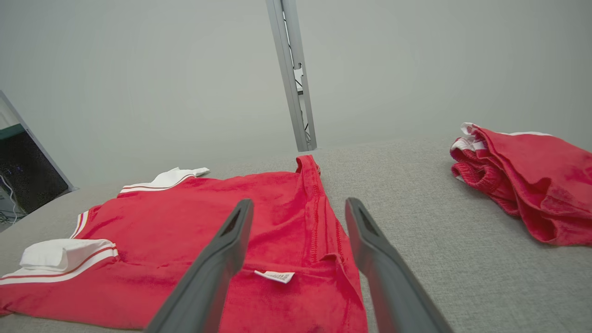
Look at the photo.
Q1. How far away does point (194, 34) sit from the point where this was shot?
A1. 24.5 in

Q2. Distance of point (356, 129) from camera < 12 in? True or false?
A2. false

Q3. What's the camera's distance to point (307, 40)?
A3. 24.2 in

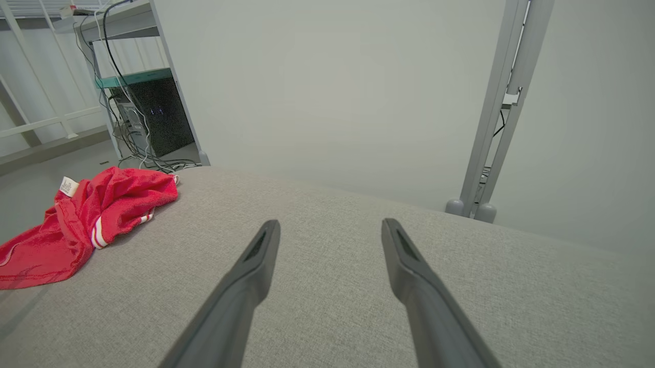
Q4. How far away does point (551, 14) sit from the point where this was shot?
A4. 15.8 in

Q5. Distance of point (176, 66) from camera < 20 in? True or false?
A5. false

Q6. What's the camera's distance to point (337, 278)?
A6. 10.4 in

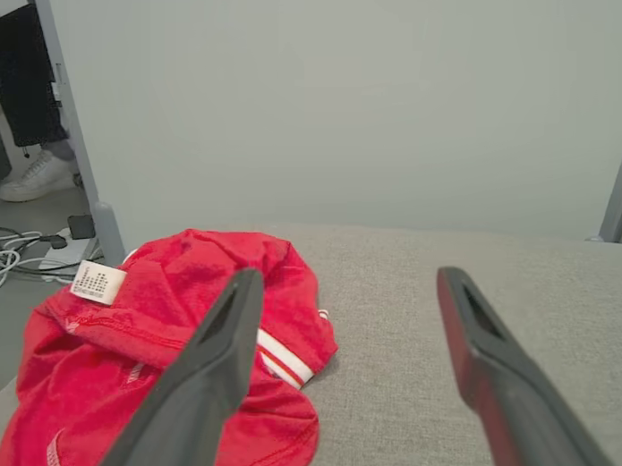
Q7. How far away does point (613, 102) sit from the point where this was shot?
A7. 25.5 in

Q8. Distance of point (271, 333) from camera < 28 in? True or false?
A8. true

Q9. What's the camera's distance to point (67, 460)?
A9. 9.8 in

